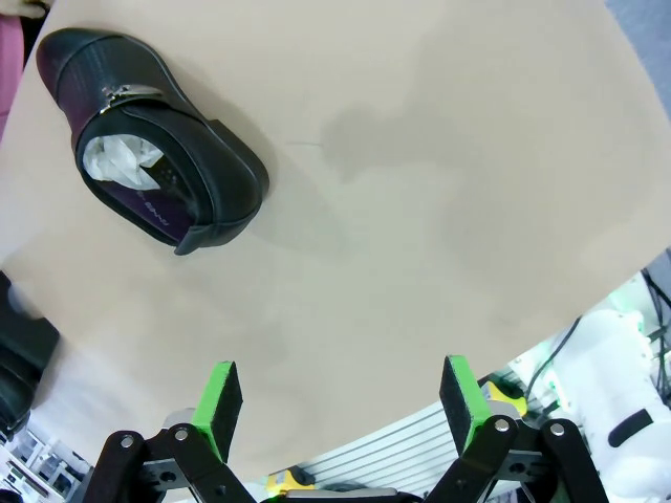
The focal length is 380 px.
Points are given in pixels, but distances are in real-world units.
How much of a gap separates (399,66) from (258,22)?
111 millimetres

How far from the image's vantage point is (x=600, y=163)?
0.250 m

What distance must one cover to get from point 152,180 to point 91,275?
0.234 metres

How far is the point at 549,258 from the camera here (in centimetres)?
29.7

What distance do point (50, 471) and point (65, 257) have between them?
4638mm

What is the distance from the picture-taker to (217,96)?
0.904 feet

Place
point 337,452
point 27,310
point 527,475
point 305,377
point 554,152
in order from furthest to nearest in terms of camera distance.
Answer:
point 337,452
point 27,310
point 305,377
point 554,152
point 527,475

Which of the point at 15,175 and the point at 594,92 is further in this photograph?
the point at 15,175

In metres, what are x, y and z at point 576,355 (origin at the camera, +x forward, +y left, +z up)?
(0.435, -0.327, -0.130)

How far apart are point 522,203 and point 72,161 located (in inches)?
17.00

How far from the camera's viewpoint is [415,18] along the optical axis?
0.227 meters

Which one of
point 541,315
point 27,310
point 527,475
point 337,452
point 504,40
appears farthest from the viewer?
point 337,452

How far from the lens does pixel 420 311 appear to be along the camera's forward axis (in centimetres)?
34.4

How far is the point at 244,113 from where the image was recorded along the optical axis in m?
0.280

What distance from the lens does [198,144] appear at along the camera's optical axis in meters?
0.231

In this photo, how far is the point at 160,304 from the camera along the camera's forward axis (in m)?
0.392

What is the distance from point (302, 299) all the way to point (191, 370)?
0.644 feet

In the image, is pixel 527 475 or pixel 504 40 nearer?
pixel 527 475

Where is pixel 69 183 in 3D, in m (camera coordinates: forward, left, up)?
(0.336, 0.288, 0.082)

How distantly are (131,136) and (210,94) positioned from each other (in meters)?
0.078

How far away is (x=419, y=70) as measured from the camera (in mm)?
246

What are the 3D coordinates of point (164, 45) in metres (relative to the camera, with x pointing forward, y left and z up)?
(0.258, 0.142, 0.178)

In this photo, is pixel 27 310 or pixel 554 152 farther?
pixel 27 310
